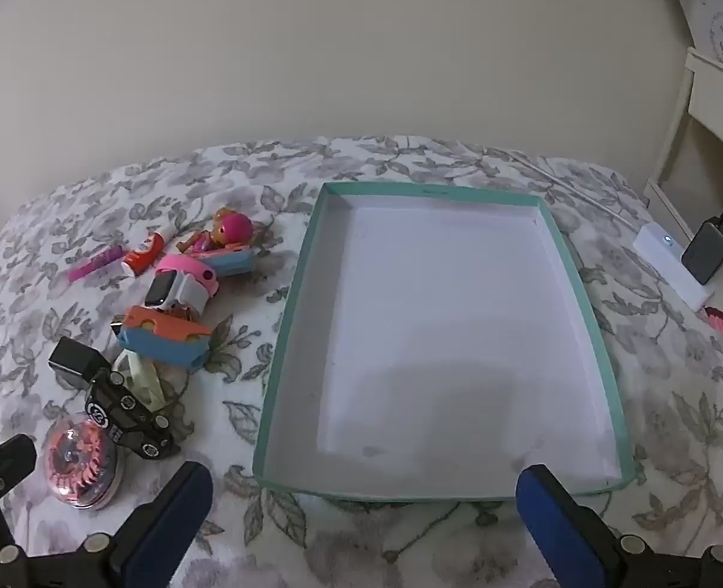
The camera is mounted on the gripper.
How much further away from here is the spot at (x=374, y=123) than the spot at (x=317, y=177) in cm? Just the number.
8.7
Give me the direct distance from the spot at (x=480, y=517) to the spot at (x=270, y=401). (in cm) Just the number.
14.9
If I'm looking through this camera, how far away is the spot at (x=102, y=255) in cm? Just the number.
36.4
How far back from the lens is the spot at (x=252, y=168) in cm? Just the number.
47.7
What is the depth value of the spot at (x=270, y=401) in cm? Just the number.
21.7
